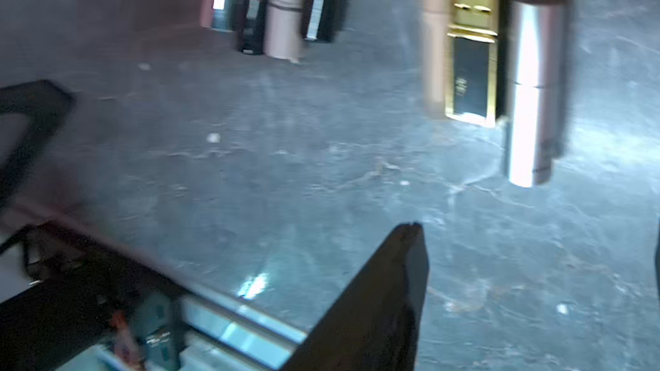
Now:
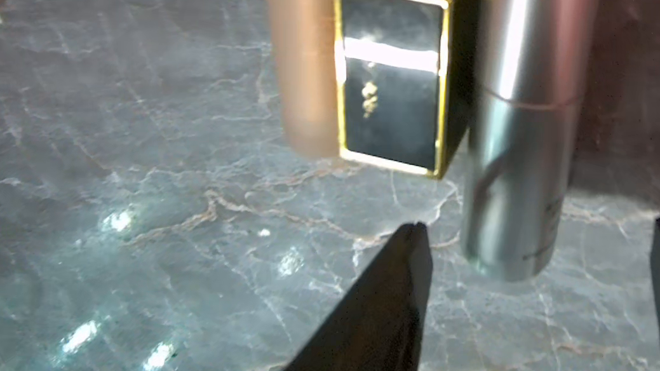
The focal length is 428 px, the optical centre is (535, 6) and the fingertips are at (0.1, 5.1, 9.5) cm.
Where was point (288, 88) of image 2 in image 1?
[427, 84]
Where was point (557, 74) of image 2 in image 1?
[542, 71]
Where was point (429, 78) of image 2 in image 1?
[486, 75]
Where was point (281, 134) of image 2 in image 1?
[419, 117]
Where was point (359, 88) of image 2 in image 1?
[457, 82]
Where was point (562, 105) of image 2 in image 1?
[547, 87]
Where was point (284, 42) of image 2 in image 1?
[427, 63]
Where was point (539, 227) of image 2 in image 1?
[539, 154]
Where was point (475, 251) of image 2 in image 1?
[508, 172]
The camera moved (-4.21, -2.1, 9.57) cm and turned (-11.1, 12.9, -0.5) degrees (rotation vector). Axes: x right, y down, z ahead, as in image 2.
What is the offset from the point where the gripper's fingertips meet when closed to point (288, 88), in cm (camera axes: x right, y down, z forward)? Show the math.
In image 1: (427, 84)
Lens distortion: small, but non-square pixels can throw off triangulation
Depth: about 9.3 cm
Right of the camera = (x - centre x) * depth / focal length = (288 - 535) * 9.3 / 428 = -5.4 cm
Down from the camera = (y - centre y) * depth / focal length = (88 - 6) * 9.3 / 428 = 1.8 cm
Offset = (right, down, depth) - fingertips = (-5.4, 1.8, 9.3) - (0.1, 5.1, 9.5) = (-5.5, -3.3, -0.2) cm
Would the fingertips close on that exact spot? no
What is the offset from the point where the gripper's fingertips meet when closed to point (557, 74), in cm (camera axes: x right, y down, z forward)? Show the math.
In image 1: (542, 71)
Lens distortion: small
Without the rotation = (542, 71) rotated by (11.1, -12.9, 0.5) degrees = (444, -13)
Parallax in x = 444 - 557 = -113 px
Pixels from centre = 444 - 535 = -91 px
Depth = (focal length * move right - pixels from centre * move ahead) / parallax = (428 * (-4.21) - (-91) * 9.57) / (-113) = (-1801.88 - (-870.87)) / (-113) = -931.01 / (-113) = 8.2 cm
Right of the camera = (x - centre x) * depth / focal length = (557 - 535) * 8.2 / 428 = 0.4 cm
Down from the camera = (y - centre y) * depth / focal length = (74 - 6) * 8.2 / 428 = 1.3 cm
Offset = (right, down, depth) - fingertips = (0.4, 1.3, 8.2) - (0.1, 5.1, 9.5) = (0.3, -3.8, -1.3) cm
Would the fingertips close on that exact spot? no
